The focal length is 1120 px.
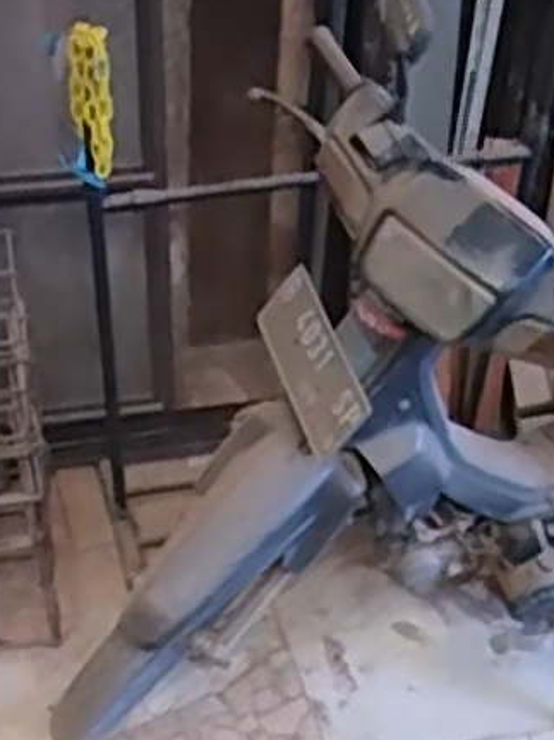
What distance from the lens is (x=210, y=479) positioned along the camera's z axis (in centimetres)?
163.9

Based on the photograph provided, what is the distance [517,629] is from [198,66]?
1.499m

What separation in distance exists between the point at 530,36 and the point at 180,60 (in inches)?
29.17

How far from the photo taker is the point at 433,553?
6.000ft

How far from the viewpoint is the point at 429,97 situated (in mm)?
2456

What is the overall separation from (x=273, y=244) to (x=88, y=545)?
0.959m

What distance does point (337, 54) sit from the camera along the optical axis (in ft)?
4.898

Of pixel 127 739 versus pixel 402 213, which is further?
pixel 127 739

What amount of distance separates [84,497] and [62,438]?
155 millimetres

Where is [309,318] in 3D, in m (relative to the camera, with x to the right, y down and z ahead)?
(0.042, -0.068, 1.530)

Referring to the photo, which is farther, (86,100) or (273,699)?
(273,699)

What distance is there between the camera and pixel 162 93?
2413 mm

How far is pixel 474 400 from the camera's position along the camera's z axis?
2.261m

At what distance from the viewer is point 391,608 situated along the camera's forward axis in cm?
220.5

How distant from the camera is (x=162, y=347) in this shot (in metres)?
2.599

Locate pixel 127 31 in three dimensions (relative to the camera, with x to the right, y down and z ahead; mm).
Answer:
(-302, -674, 2282)

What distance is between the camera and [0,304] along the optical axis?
6.709 ft

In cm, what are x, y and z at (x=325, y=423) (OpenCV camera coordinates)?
(6.2, 7.2, 149.7)

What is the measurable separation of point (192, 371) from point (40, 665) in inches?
42.13

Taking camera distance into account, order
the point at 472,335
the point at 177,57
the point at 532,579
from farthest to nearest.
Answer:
1. the point at 177,57
2. the point at 532,579
3. the point at 472,335

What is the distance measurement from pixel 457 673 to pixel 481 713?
0.280 ft

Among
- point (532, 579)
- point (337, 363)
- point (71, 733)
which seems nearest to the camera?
point (337, 363)

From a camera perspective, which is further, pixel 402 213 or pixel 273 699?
pixel 273 699
